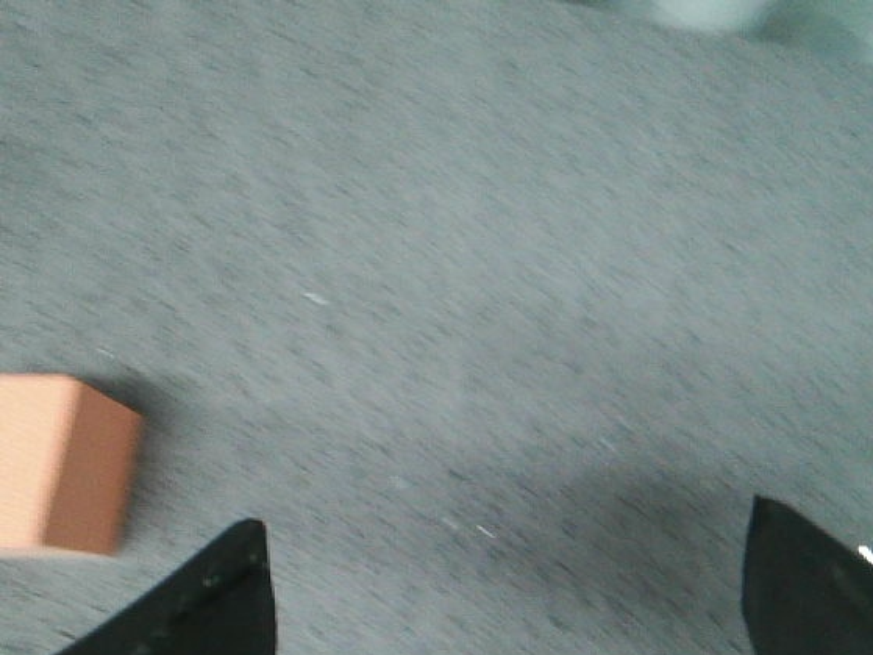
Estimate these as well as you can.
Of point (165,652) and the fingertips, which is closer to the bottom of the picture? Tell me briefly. Point (165,652) is nearer the bottom of the picture than the fingertips.
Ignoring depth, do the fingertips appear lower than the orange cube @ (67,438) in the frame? Yes.
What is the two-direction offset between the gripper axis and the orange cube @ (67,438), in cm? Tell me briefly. The gripper should go 15.2 centimetres left and 5.0 centimetres down.
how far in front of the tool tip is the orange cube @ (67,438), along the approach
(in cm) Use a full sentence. The gripper's remaining advance to be level with the orange cube @ (67,438) is 14.3 centimetres.
